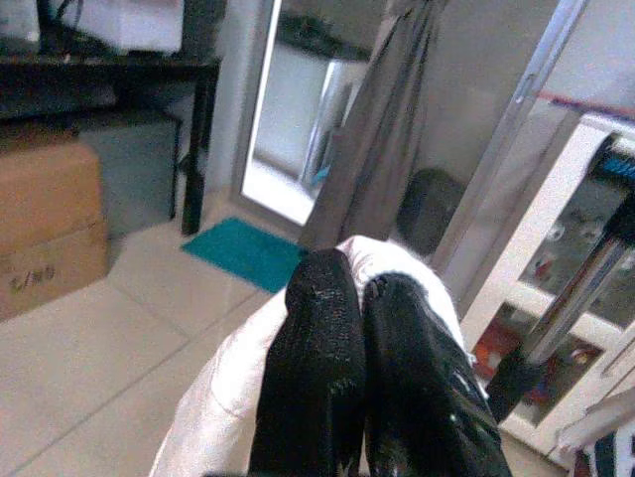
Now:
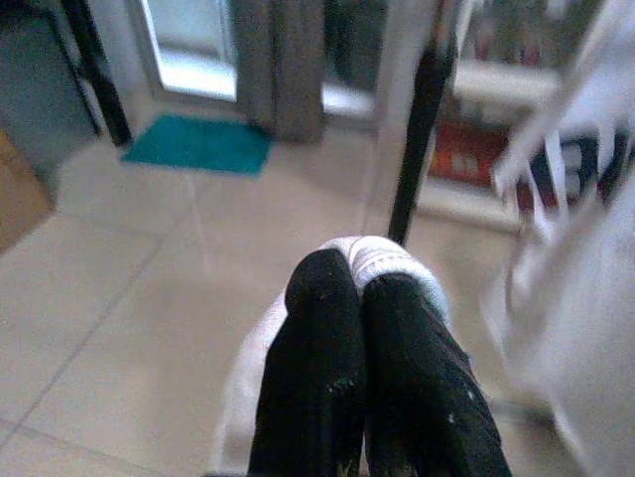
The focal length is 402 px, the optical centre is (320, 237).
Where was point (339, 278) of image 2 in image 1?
on the gripper
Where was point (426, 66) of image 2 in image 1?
[507, 361]
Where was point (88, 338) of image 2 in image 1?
[82, 421]
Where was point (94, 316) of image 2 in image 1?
[97, 398]
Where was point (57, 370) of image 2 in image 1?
[37, 447]
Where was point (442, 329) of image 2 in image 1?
on the gripper
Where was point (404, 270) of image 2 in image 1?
on the gripper
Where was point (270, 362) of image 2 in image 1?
on the gripper
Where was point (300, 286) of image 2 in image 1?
on the gripper
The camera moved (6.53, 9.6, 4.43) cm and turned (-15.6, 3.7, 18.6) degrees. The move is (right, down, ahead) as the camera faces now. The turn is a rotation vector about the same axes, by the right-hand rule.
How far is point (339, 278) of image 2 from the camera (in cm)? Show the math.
Match in image 1: it moves with the camera, so can't triangulate
Depth ≈ 7.6 cm
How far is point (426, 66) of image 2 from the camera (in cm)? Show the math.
Match in image 1: (507, 361)
Lens distortion: small
Corrected for the turn = (507, 361) rotated by (15.6, -3.7, -18.6) degrees = (483, 190)
Shift in y = 190 - 66 = 124 px
Pixels from centre = 190 - 237 = -47 px
Depth = (focal length · move down - pixels from centre · move ahead) / shift = (402 · 9.6 - (-47) · 4.43) / 124 = (3859.2 - (-208.21)) / 124 = 4067.41 / 124 = 32.8 cm
